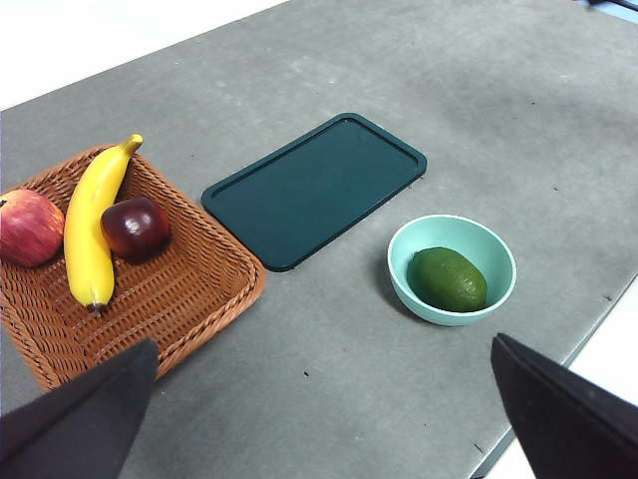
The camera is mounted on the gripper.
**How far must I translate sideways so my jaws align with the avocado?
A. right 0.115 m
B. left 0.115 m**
A

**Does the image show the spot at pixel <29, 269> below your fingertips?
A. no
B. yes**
A

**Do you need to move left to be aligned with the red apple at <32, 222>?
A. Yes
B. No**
A

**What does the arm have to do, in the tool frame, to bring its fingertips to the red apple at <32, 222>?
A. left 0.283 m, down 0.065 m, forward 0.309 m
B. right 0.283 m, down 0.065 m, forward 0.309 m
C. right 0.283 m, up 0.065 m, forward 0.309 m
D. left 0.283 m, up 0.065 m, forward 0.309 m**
A

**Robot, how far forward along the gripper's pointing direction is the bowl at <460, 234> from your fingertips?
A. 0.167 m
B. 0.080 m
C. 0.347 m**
C

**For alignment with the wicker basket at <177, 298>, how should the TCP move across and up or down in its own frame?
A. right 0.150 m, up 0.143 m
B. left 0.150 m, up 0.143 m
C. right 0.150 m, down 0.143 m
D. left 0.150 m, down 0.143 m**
D

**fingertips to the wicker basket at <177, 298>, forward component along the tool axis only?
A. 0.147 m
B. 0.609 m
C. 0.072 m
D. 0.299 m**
D

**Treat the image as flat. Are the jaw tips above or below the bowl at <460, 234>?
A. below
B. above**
A

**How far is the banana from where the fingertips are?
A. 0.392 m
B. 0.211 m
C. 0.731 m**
A

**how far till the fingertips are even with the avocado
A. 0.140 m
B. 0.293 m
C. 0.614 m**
B

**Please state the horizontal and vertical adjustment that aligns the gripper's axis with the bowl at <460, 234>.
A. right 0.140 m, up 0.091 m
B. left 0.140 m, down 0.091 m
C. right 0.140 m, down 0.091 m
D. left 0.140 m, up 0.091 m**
C

